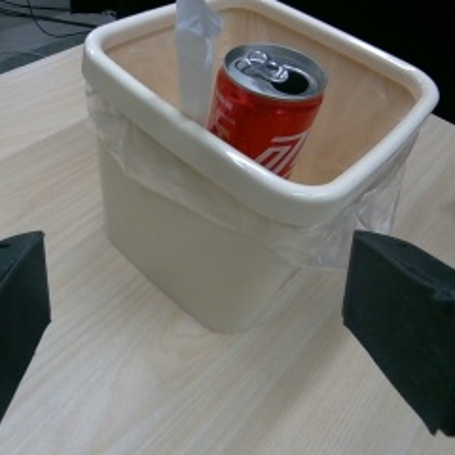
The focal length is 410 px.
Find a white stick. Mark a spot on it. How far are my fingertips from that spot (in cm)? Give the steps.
Where the fingertips would meet: pixel (201, 255), depth ≈ 11.4 cm
White stick: pixel (196, 52), depth ≈ 15.2 cm
Forward = object depth - fingertip depth = 15.2 - 11.4 = 3.8 cm
Right of the fingertips ≈ 0.1 cm
Down from the fingertips ≈ -7.3 cm
Straight-line distance = √(forward² + right² + down²) = √(3.8² + 0.1² + (-7.3)²) = 8.2 cm
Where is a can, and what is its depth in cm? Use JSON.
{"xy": [262, 109], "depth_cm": 20.1}
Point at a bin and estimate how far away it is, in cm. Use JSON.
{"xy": [211, 247], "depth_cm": 22.4}
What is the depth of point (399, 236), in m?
0.361
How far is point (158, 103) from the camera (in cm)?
18.7
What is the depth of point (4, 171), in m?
0.358
